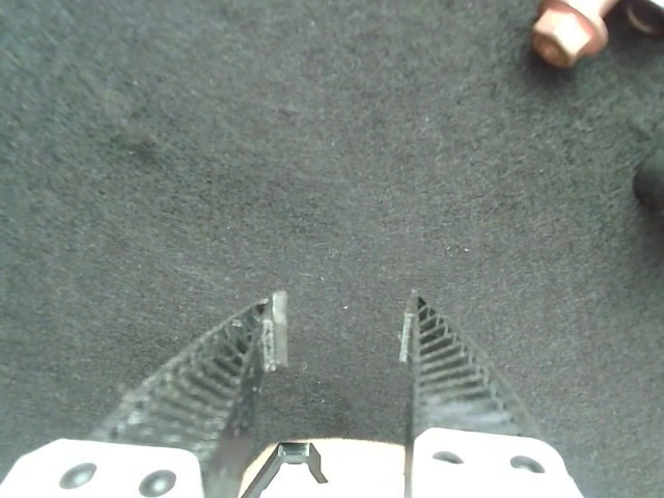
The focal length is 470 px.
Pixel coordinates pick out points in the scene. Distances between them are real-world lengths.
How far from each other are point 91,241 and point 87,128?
3.7 cm

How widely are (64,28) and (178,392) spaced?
111mm

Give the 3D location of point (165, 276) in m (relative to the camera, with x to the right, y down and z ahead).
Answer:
(-0.053, 0.011, 0.159)

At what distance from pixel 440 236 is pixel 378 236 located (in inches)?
0.80

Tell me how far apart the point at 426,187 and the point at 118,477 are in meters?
0.115

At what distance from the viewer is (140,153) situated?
0.147 metres

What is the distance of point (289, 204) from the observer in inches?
5.96

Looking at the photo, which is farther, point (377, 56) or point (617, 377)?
point (617, 377)

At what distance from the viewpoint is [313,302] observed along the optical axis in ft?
0.531

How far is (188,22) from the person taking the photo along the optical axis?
135 millimetres

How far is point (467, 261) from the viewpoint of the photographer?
0.515 feet

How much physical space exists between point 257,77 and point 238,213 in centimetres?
4.2

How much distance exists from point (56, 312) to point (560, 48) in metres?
0.177

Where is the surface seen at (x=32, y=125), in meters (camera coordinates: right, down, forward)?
(-0.088, -0.036, 0.144)

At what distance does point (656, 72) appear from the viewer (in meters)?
0.139

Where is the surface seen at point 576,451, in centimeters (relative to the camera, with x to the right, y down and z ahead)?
(9.7, 8.0, 18.0)

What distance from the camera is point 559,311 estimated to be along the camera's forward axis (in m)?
0.163

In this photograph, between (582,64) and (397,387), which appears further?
(397,387)

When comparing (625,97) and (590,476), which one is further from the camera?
(590,476)

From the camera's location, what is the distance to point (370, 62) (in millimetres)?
138

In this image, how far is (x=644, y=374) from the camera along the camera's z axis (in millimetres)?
170
